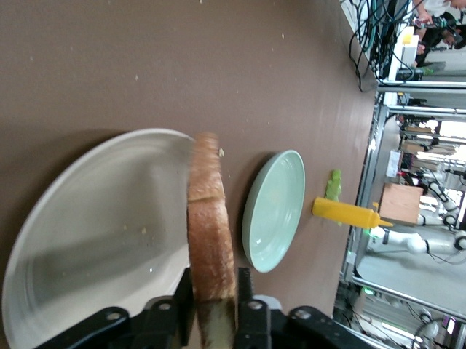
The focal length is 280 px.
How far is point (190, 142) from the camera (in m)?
0.262
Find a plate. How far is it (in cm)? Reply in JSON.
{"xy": [95, 233], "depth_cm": 20.5}
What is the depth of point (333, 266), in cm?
119.0
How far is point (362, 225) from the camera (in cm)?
68.0
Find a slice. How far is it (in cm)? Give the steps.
Position in the image: (208, 218)
Endpoints: (188, 244), (231, 239)
Size in the image = sqrt((231 - 188)^2 + (244 - 239)^2) = 43 px
True size ≈ 2.0 cm
Depth = focal length * true size / size in the image = 280 * 2.0 / 43 = 13.0 cm
